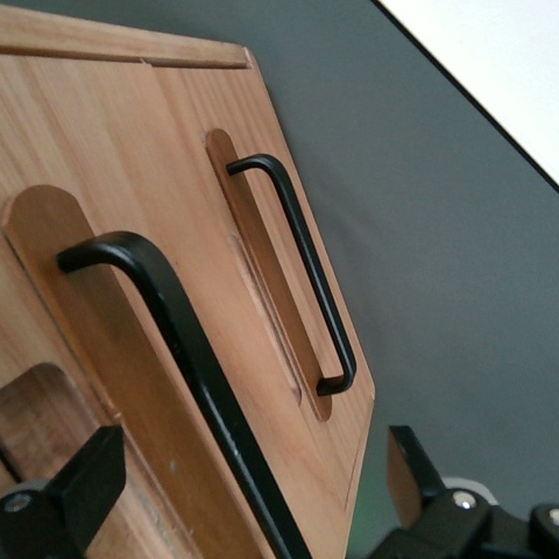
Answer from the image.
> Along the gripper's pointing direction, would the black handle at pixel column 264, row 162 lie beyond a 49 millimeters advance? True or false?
true
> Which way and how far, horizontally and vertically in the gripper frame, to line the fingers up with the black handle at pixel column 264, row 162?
right: 1 millimeter, up: 107 millimeters
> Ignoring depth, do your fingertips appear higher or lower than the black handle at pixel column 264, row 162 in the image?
lower
